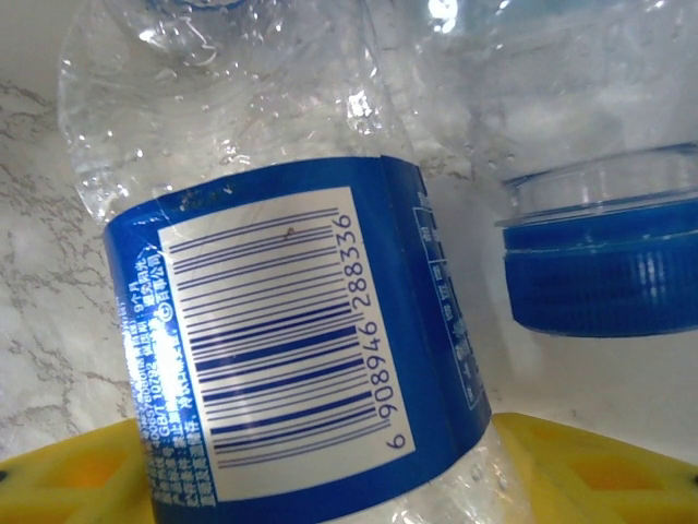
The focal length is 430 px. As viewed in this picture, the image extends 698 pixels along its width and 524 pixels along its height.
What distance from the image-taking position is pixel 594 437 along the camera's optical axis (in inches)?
2.98

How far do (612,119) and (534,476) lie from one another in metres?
0.078

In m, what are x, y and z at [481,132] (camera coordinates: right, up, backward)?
(0.031, 0.031, -0.100)

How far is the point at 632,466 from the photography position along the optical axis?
0.229 feet

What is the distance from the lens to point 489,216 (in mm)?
100

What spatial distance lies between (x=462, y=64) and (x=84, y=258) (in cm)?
10.8

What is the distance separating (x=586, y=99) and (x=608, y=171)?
4.3cm

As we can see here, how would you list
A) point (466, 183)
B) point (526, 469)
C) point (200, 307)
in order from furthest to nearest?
1. point (466, 183)
2. point (526, 469)
3. point (200, 307)

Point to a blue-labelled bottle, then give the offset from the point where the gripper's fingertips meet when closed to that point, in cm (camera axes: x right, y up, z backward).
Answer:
[289,349], offset (-0.8, 2.6, 4.1)

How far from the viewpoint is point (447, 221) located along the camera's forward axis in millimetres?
101

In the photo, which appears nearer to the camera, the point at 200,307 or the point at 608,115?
the point at 200,307

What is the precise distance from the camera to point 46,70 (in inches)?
4.47

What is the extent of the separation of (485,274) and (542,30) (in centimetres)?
5.7

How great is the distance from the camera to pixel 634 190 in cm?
6.2

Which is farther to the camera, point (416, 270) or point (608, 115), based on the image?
point (608, 115)

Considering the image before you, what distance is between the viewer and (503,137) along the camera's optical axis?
99mm

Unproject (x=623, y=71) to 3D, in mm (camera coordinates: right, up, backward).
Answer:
(61, 43, -95)

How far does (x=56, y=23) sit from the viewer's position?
0.369 ft
